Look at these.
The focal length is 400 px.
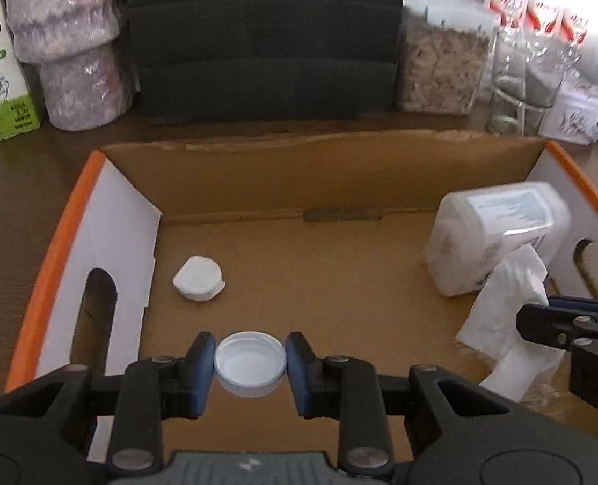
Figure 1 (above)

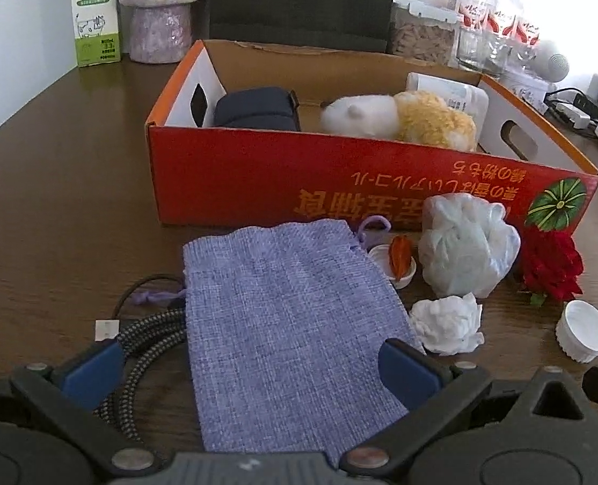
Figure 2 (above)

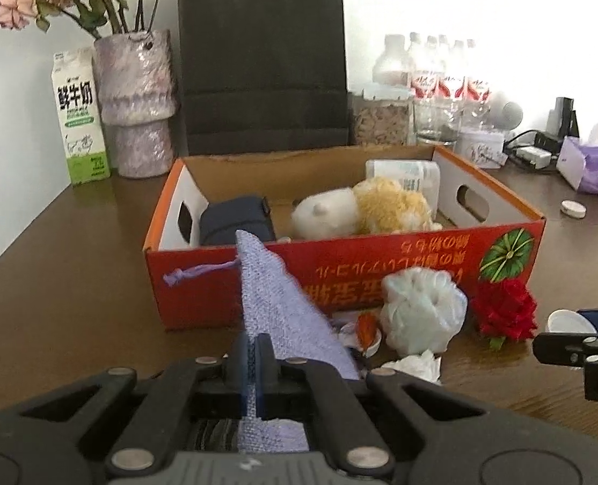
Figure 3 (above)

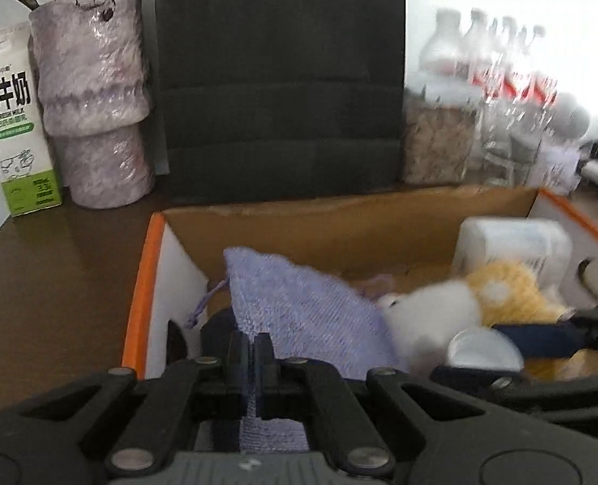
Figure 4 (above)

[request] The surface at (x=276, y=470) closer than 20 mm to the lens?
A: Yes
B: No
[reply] B
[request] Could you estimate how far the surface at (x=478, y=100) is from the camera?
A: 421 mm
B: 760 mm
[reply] A
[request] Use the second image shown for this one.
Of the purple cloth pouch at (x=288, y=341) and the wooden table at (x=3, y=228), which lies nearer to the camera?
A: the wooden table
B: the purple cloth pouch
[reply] B
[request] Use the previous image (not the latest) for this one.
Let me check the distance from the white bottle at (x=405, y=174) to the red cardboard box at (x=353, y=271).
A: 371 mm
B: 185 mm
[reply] B
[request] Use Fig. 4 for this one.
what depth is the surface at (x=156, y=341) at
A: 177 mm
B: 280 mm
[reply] A
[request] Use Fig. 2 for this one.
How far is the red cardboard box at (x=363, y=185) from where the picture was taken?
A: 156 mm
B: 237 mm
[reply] B
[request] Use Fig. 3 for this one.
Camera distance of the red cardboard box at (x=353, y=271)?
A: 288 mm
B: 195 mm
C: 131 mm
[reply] A
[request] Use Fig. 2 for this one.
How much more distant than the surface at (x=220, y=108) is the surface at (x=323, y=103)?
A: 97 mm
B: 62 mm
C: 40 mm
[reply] A
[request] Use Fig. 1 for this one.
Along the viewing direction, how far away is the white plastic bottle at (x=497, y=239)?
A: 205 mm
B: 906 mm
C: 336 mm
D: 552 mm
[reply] A
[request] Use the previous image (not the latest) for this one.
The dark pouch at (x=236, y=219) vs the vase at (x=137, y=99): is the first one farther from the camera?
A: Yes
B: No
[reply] B
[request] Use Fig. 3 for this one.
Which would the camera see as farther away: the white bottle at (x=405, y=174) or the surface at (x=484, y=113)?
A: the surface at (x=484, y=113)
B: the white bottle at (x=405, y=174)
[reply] A
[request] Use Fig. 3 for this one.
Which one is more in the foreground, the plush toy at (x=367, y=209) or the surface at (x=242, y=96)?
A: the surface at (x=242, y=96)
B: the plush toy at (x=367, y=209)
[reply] B
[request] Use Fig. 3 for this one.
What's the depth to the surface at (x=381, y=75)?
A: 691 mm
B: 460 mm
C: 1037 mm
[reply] A
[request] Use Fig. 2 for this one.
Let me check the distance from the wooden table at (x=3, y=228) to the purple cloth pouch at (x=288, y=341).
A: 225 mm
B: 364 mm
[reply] A
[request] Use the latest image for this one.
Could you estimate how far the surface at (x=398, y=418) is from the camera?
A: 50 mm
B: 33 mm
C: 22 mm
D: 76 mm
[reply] D
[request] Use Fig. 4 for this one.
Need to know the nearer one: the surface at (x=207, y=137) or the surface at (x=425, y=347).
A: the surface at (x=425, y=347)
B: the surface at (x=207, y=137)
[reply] A
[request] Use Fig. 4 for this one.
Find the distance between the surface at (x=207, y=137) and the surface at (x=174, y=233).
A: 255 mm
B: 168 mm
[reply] B
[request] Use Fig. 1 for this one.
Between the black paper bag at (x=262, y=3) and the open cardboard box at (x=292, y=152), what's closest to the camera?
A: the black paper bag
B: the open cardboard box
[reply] B
